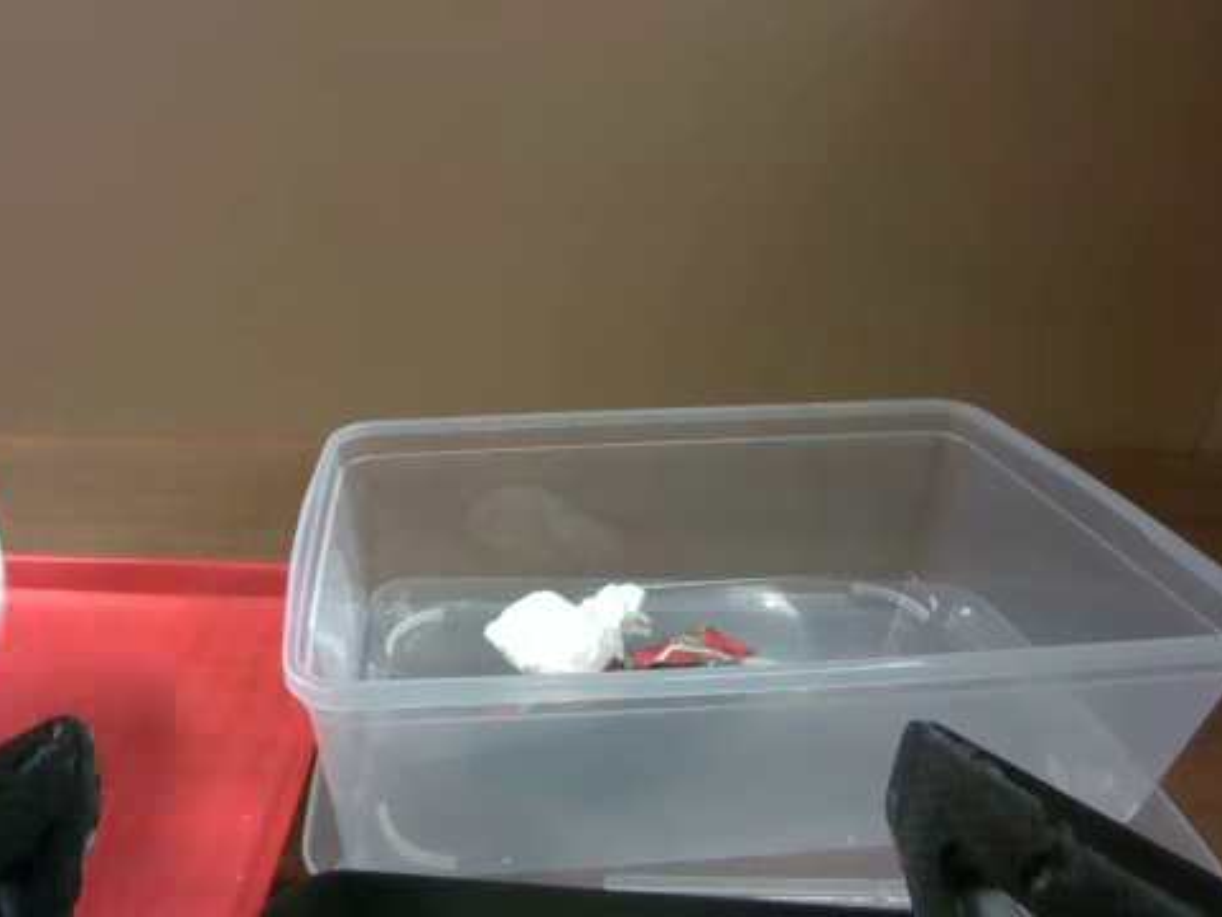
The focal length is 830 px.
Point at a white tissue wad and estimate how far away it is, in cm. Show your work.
Location: (561, 638)
Edges: (490, 639), (647, 623)
Size in pixels = sqrt((647 - 490)^2 + (639 - 623)^2) = 158 px
Real size ≈ 7.3 cm
Distance = focal length * real size / size in pixels = 830 * 7.3 / 158 = 38.3 cm
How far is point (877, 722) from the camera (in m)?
0.250
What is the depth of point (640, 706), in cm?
23.7
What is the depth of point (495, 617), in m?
0.413
